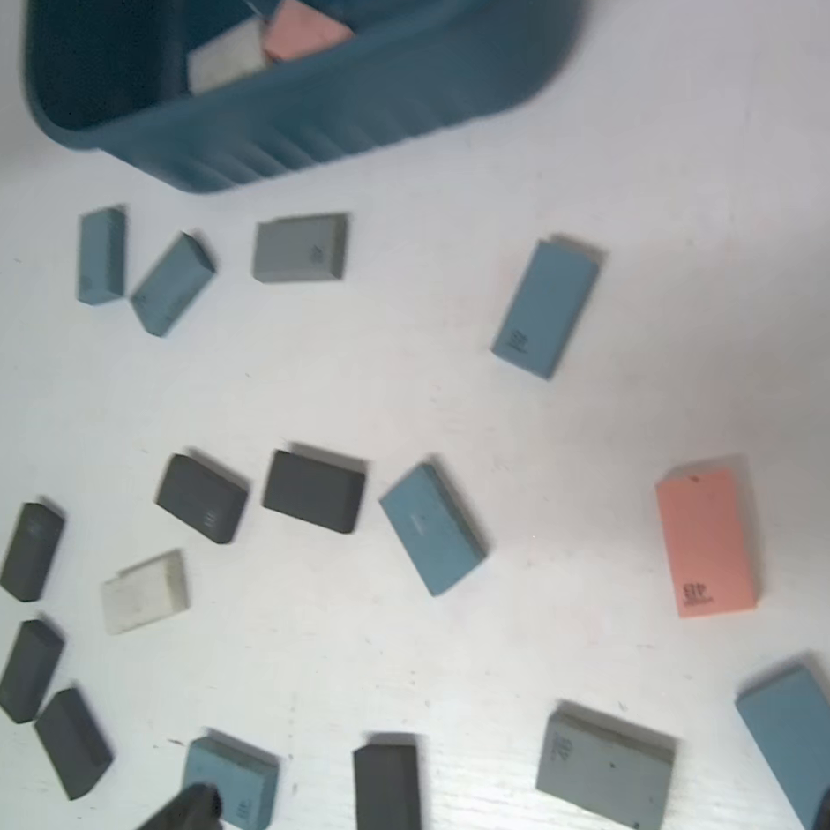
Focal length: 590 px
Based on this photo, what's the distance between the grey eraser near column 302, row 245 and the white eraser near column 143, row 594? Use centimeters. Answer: Approximately 17.1 cm.
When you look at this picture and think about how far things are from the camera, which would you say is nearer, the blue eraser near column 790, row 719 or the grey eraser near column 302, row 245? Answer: The blue eraser is closest.
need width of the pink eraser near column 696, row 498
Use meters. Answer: That'd be about 0.025 m.
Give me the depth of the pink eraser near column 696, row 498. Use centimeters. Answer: It's about 19.9 cm away.
